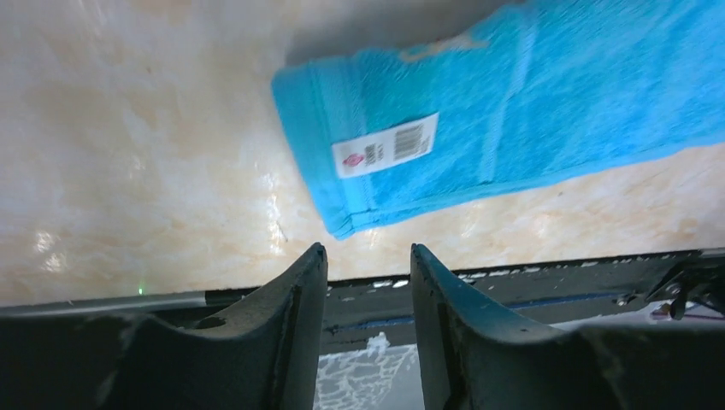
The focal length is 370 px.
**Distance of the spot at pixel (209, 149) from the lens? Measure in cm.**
17.4 centimetres.

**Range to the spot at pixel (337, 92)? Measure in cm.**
14.0 centimetres.

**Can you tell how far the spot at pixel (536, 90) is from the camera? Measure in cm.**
17.1 centimetres.

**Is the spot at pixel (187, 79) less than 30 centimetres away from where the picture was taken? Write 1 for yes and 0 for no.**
1

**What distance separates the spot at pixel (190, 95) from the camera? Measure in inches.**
6.0 inches.

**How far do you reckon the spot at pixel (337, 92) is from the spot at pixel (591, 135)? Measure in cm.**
15.4 centimetres.

